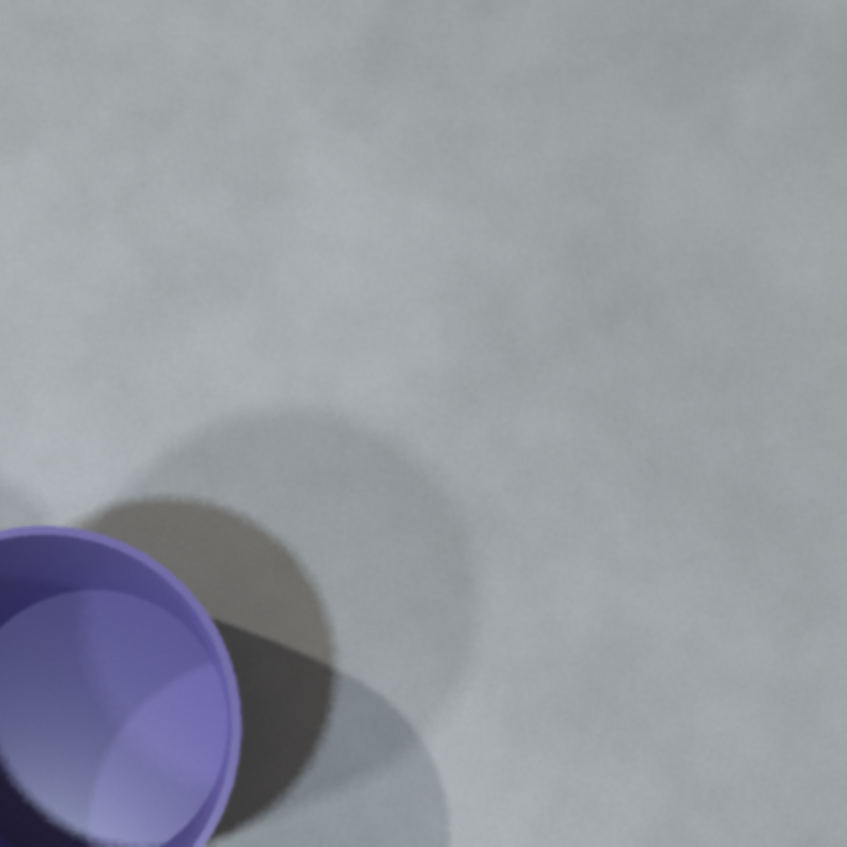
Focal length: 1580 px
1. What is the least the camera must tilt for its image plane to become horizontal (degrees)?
11 degrees
